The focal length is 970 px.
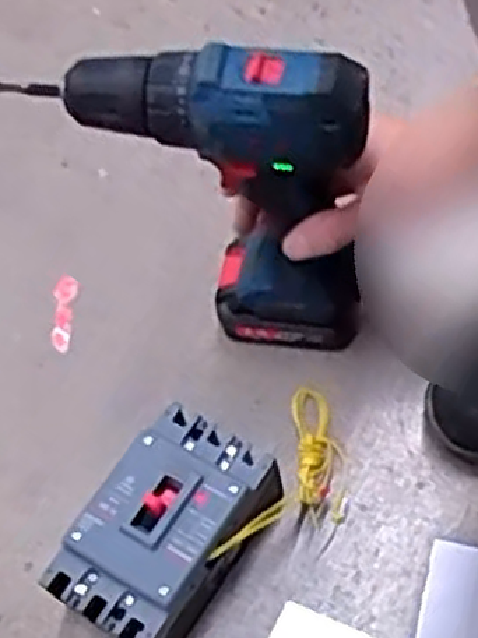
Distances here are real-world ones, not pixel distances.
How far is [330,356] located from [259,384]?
0.05 metres

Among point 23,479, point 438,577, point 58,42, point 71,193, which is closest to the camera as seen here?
point 438,577

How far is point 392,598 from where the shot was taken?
0.56 metres

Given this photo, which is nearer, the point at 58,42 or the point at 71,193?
the point at 71,193

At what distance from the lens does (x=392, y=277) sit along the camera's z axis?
643mm

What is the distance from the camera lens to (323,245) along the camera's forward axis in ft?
1.86

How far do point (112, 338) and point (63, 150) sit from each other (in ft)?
0.55

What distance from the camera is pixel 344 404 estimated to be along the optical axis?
625mm

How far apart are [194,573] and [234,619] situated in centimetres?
6.0

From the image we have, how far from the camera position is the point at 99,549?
0.54m

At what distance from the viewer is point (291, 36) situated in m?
0.79

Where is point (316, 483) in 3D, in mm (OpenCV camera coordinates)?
(48, 102, 593)

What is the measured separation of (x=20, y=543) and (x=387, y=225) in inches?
12.38

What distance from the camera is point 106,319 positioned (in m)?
0.69

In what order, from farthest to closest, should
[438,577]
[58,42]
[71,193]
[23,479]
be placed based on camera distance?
[58,42]
[71,193]
[23,479]
[438,577]

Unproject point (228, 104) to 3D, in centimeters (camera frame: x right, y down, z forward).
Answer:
(-0.4, -10.4, 49.3)

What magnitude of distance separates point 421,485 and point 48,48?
0.48 meters

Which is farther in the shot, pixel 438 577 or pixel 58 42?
pixel 58 42

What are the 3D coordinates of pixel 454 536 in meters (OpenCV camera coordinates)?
(0.131, 0.132, 0.573)

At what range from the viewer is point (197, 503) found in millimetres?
538

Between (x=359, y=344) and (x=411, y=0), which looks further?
(x=411, y=0)

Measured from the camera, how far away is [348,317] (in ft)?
2.10

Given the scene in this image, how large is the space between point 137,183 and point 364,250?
186 millimetres
